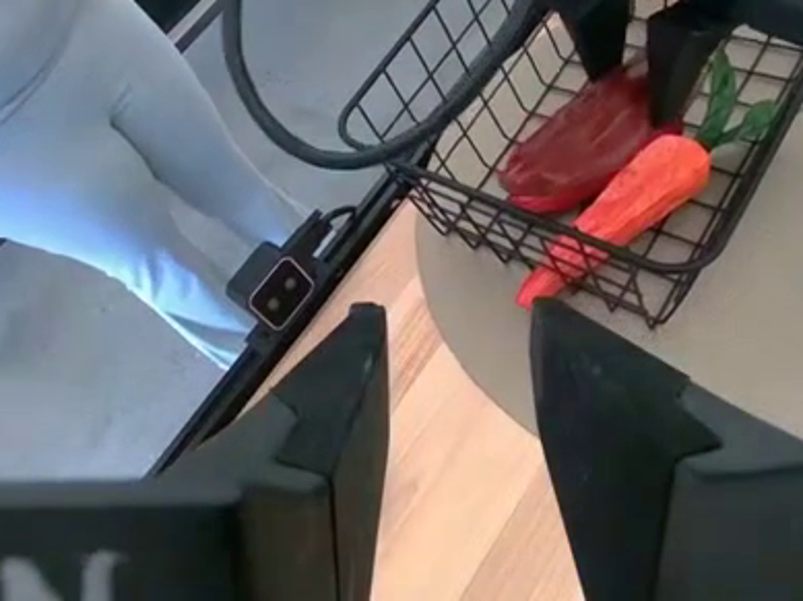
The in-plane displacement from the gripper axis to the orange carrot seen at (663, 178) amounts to 15.3 centimetres to the right and 5.7 centimetres down.
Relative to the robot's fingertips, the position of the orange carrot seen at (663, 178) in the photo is higher.
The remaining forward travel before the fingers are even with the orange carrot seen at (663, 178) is 29.2 centimetres.
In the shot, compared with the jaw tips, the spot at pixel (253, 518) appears lower.
